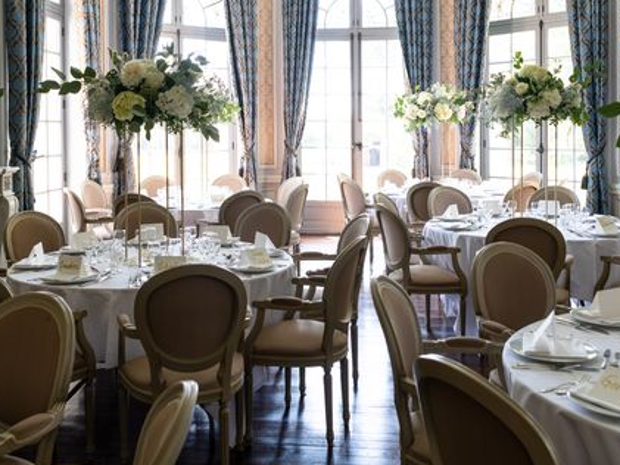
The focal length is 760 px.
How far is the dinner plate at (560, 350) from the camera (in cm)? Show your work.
Edge pixels: (509, 340), (594, 360)
Physical size ≈ 28.6 cm
Size in pixels = √((594 − 509)² + (360 − 340)²) = 87 px
Distance = focal length × physical size ÷ size in pixels = 760 × 28.6 ÷ 87 = 249.8 cm
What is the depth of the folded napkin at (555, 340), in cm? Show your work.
Edge pixels: (521, 349), (585, 349)
Physical size ≈ 21.6 cm
Size in pixels = 585 − 521 = 64 px
Distance = focal length × physical size ÷ size in pixels = 760 × 21.6 ÷ 64 = 256.5 cm
